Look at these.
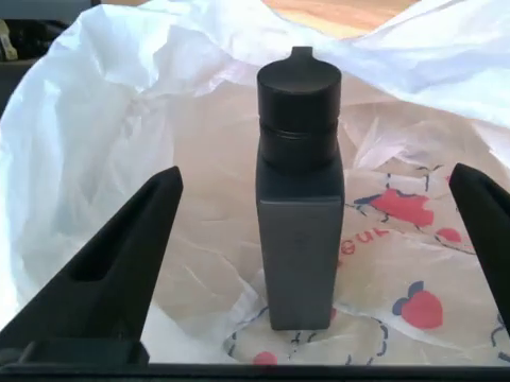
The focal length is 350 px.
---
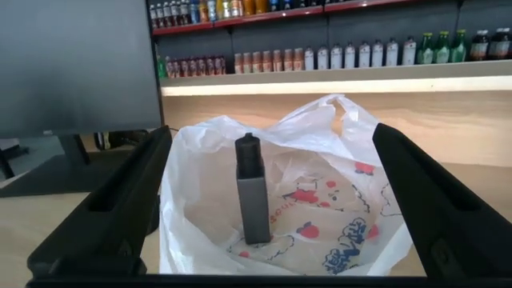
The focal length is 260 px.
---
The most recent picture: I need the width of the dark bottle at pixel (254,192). 0.034 m.
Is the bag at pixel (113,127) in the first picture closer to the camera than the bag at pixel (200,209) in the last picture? Yes.
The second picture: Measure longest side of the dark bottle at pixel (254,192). 0.142 m.
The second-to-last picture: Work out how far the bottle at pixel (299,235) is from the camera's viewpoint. 0.136 m.
